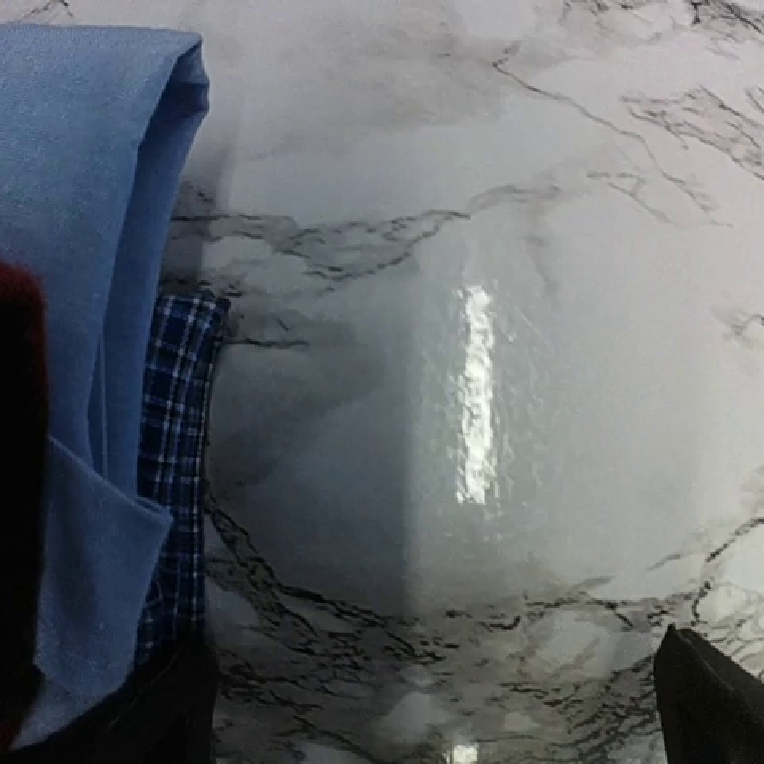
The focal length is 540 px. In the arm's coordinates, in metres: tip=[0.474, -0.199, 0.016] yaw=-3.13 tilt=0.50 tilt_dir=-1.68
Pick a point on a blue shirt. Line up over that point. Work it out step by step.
Blue shirt: at (40, 239)
Spot straight below the gripper: (433, 656)
Offset right in the image ≈ -0.058 m
Offset up in the image ≈ 0.075 m
Image right, in the arm's axes = (cos(yaw), sin(yaw)) = (cos(-3.13), sin(-3.13)) = (-1.000, -0.012)
Image up, in the arm's axes = (-sin(yaw), cos(yaw)) = (0.012, -1.000)
Move = offset right × image right + offset up × image up = -0.058 × (-1.000, -0.012) + 0.075 × (0.012, -1.000) = (0.059, -0.074) m
New position = tip + move = (0.474, -0.199) + (0.059, -0.074) = (0.533, -0.273) m
Distance to move = √(0.059² + (-0.074)²) = 0.095 m
Lined up already (within 0.02 m)? 0.095 ≥ 0.02, so no
